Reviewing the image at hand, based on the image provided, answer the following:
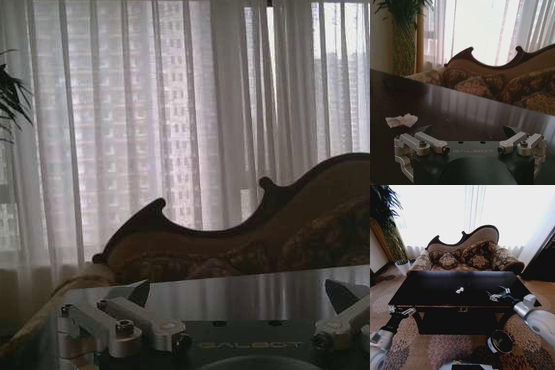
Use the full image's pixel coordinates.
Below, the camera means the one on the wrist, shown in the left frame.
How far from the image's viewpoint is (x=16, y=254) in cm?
250.2

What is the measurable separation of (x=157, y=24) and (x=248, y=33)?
0.60m

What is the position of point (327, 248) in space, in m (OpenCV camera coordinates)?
(0.648, 0.286, 1.679)

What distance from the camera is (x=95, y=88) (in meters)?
2.49

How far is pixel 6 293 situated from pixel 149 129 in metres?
1.39

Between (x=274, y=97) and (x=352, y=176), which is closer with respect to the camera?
(x=352, y=176)

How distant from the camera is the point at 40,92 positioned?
2.48m

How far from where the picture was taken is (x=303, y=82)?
8.518ft

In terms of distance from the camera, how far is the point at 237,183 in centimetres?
254.7

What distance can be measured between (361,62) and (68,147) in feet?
6.82

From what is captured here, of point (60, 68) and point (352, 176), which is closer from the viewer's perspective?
point (352, 176)

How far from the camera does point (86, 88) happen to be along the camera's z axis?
2486 mm

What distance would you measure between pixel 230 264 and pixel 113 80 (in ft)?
4.77

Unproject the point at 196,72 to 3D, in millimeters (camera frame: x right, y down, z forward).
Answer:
(79, -740, 2524)

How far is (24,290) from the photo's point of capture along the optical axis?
2.49m

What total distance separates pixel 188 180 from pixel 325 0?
1.57 meters

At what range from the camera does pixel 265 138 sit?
257.5 cm

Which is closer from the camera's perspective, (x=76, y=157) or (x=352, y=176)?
(x=352, y=176)

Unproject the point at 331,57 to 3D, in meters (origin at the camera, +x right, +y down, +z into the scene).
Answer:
(1.019, -0.893, 2.605)

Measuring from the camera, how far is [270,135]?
2572 millimetres

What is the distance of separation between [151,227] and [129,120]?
0.88 metres
